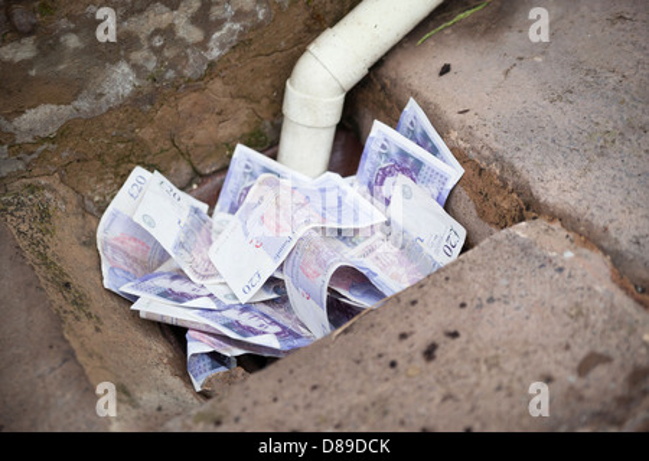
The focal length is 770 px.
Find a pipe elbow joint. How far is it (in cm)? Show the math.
Pixel: (322, 81)
Edges: (300, 123), (343, 41)
Size in the image = √((343 - 300)² + (123 - 41)²) = 93 px
True size ≈ 7.8 cm
Distance = focal length × true size / size in the image = 770 × 7.8 / 93 = 64.6 cm
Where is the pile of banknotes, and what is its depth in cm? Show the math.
Pixel: (281, 244)
Edges: (106, 287), (463, 172)
Size in the image = √((463 - 106)² + (287 - 172)²) = 375 px
True size ≈ 29.9 cm
Distance = focal length × true size / size in the image = 770 × 29.9 / 375 = 61.4 cm
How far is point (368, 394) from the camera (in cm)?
44.7
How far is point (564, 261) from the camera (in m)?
0.485
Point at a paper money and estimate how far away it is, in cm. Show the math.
Pixel: (235, 321)
Edges: (131, 307), (313, 337)
Size in the image = √((313 - 131)² + (337 - 307)²) = 184 px
True size ≈ 13.7 cm
Distance = focal length × true size / size in the image = 770 × 13.7 / 184 = 57.3 cm
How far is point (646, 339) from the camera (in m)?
0.446
